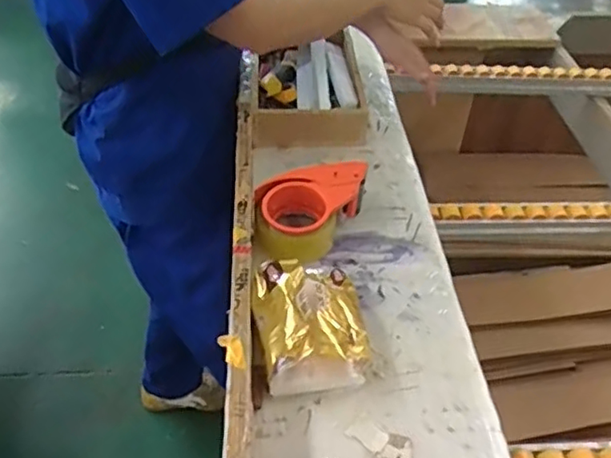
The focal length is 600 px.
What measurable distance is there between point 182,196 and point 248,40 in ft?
0.832

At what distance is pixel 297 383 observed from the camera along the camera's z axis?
22.99 inches

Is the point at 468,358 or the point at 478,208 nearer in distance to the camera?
the point at 468,358

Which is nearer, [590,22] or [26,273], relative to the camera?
[590,22]

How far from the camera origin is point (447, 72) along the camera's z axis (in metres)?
1.069

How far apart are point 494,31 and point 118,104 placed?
0.783 meters

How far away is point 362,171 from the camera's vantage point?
73.6 centimetres

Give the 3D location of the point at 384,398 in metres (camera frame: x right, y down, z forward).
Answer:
(0.077, 0.164, 0.587)

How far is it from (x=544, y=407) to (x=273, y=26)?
0.925 metres

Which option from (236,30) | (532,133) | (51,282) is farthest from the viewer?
(51,282)

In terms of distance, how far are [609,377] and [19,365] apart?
5.080 ft

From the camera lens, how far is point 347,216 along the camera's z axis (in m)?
0.758

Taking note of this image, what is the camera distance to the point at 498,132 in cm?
149.9

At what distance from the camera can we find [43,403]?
1657 mm

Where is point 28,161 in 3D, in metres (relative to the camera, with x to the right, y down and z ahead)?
(-1.044, -0.255, 2.279)

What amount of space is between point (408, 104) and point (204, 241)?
80.1cm

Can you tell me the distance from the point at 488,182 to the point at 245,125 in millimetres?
956

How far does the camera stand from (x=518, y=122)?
4.822 feet

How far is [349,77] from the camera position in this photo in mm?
903

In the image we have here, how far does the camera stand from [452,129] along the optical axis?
1527 mm

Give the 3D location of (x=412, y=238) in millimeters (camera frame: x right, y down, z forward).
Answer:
(131, 11, 739)

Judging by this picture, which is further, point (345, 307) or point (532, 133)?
point (532, 133)

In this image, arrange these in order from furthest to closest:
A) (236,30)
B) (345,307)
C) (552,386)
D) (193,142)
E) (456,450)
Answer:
(552,386) → (193,142) → (236,30) → (345,307) → (456,450)
